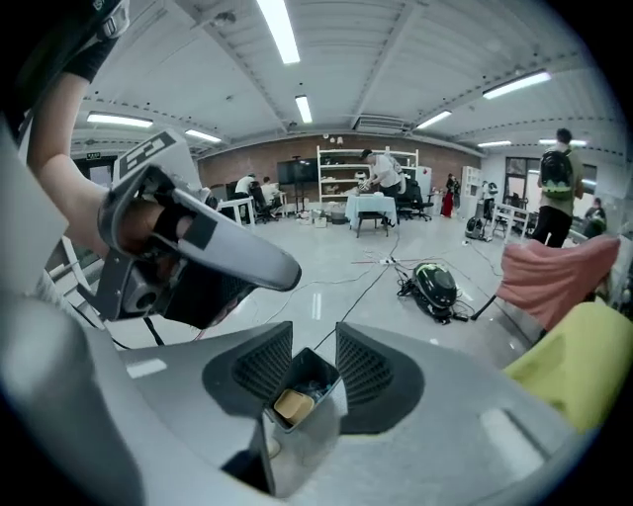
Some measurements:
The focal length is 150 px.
[request] depth from camera for pixel x=310, y=143
[reply] about 13.4 feet
[request] Depth check: which is nearer the camera, pixel x=436, y=171 or pixel x=252, y=119?
[reply] pixel x=252, y=119
[request] Check the photo: how much farther is pixel x=195, y=159 than pixel x=427, y=162?
[reply] about 2.6 feet
[request] What's the distance to pixel x=268, y=222 from the camera position?
[reply] about 13.3 feet
[request] How much distance separates the camera from pixel x=237, y=180?
[reply] about 15.6 feet
